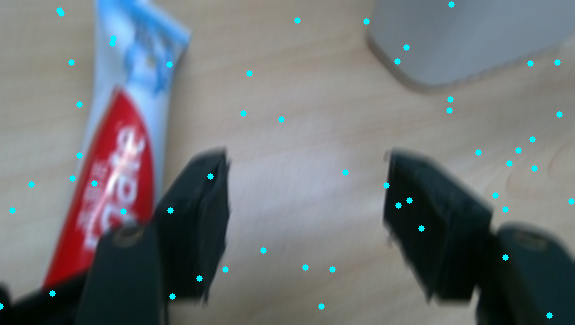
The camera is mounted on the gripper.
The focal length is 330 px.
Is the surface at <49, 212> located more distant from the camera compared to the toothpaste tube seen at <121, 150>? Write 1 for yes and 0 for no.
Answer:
1
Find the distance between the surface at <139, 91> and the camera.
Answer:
It's roughly 13.1 cm from the lens.
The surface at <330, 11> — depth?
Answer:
Close to 23.7 cm.
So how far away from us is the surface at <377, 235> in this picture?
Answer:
Maybe 15.3 cm.
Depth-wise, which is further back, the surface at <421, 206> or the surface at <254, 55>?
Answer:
I think the surface at <254, 55>.
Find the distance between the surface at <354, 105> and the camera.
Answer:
Somewhere near 19.2 cm.
